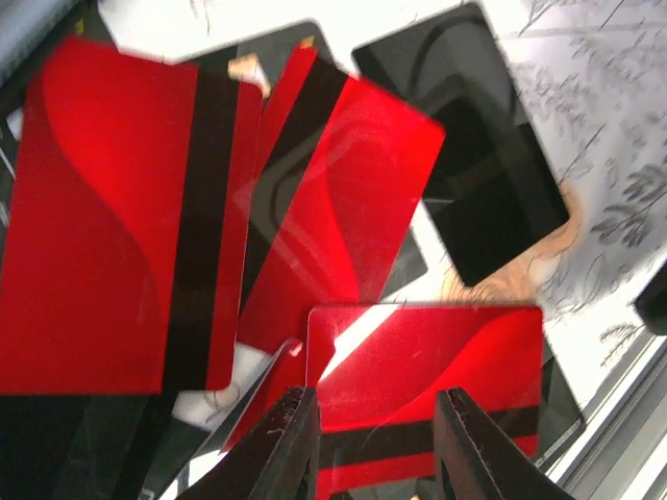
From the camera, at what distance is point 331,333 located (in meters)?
0.133

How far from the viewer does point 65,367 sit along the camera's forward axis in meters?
0.114

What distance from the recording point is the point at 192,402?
123 millimetres

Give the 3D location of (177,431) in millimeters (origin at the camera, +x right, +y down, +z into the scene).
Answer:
(-41, 48, 121)

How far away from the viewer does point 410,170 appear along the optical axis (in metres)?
0.142

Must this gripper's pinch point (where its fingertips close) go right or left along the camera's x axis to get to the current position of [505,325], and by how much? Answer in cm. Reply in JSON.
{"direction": "right", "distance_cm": 5.0}

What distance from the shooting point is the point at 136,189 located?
4.67 inches

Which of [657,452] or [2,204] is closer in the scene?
[2,204]

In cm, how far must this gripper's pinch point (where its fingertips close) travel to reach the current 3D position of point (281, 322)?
4.5

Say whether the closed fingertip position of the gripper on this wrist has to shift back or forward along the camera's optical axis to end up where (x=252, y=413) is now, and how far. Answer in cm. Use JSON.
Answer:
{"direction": "forward", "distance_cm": 3.2}

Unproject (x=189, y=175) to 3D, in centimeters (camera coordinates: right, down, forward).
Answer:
(-3.8, -2.0, 12.2)

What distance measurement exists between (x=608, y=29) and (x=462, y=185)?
94 mm

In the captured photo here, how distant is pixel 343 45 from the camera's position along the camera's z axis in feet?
0.446

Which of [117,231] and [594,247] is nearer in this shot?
[117,231]

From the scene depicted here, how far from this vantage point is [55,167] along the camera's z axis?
11.4 cm

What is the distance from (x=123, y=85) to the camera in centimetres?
11.8

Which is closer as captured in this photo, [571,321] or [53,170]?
[53,170]

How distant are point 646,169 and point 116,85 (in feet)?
0.627

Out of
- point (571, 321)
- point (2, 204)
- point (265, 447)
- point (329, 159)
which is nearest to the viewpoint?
point (265, 447)

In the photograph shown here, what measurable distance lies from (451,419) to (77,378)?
0.091 m

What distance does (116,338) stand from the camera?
0.117 metres

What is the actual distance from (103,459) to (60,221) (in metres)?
0.060

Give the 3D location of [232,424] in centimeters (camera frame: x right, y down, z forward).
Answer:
(-2.7, 4.8, 12.5)

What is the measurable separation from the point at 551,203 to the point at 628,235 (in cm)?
4.1

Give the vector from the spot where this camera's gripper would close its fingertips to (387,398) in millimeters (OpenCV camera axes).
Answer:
(7, 11, 42)

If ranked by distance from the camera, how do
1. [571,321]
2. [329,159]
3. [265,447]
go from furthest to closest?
[571,321]
[329,159]
[265,447]

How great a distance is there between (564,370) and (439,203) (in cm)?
8.0
